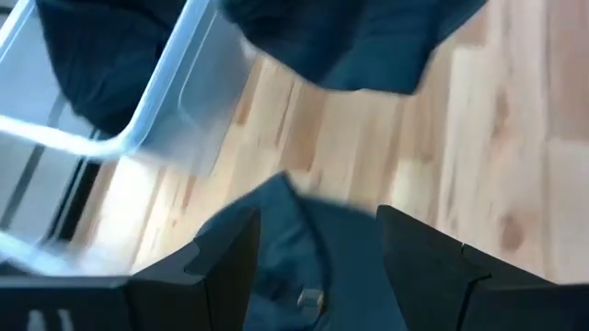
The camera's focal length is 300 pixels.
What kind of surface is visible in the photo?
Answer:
A light wooden surface
Is the spot at pixel (131, 314) or the spot at (311, 296) the nearer one?
Answer:
The spot at pixel (131, 314) and the spot at (311, 296) differ in depth, and the closer of them is the spot at pixel (131, 314).
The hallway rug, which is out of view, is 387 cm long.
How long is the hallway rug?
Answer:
The hallway rug is 387 cm long.
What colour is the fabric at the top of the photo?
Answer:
The fabric is dark blue.
How far do you reckon the spot at (311, 296) is from the spot at pixel (168, 199)?
Answer:
The straight-line distance between the spot at (311, 296) and the spot at pixel (168, 199) is 20.3 centimetres.
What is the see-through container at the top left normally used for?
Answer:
It is normally used for storing or carrying things.
